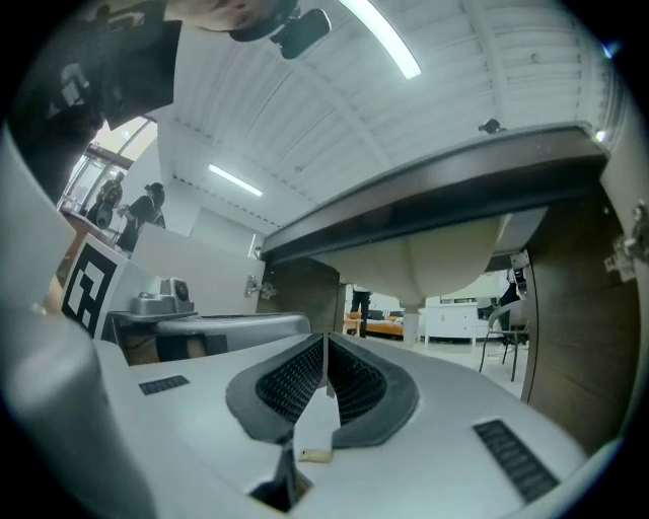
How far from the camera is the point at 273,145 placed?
214.8cm

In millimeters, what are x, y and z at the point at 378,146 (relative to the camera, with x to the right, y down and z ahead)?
(801, -1679, 1912)

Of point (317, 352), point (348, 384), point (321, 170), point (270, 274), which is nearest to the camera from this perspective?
point (348, 384)

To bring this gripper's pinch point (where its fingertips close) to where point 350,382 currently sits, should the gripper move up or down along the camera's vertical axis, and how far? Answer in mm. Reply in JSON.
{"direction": "down", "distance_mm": 19}

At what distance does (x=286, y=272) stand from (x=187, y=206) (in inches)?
179.75

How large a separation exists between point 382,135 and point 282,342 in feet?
8.71

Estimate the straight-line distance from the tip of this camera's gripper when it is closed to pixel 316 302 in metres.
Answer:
0.53

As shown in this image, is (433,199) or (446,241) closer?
(433,199)

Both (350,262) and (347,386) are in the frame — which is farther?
(350,262)

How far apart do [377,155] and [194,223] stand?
447.8cm

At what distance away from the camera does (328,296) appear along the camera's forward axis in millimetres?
672

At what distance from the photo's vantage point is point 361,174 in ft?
8.43

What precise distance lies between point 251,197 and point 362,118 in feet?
10.14

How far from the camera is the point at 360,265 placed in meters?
0.35

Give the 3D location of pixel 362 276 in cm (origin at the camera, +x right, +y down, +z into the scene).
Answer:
(9.4, 4.3, 37.4)

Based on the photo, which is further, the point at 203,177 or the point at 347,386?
the point at 203,177

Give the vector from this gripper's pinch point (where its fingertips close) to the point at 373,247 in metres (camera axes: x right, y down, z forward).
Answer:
(0.103, -0.075, 0.185)

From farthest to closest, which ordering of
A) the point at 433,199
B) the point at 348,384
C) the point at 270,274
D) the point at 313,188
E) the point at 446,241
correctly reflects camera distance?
the point at 313,188
the point at 270,274
the point at 446,241
the point at 433,199
the point at 348,384

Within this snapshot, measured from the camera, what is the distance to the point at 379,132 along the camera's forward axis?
1.75m

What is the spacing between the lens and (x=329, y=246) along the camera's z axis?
0.955 ft

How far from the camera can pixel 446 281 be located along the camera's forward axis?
277 millimetres

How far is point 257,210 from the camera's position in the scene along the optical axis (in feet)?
13.50

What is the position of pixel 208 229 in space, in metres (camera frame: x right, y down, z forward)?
(-3.162, -0.800, 3.538)

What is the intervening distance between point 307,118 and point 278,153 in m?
0.86

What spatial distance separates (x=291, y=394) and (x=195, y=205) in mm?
4948

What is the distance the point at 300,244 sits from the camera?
342mm

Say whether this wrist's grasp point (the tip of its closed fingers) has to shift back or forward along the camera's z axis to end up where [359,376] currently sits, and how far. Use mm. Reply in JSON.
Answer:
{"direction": "back", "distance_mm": 38}
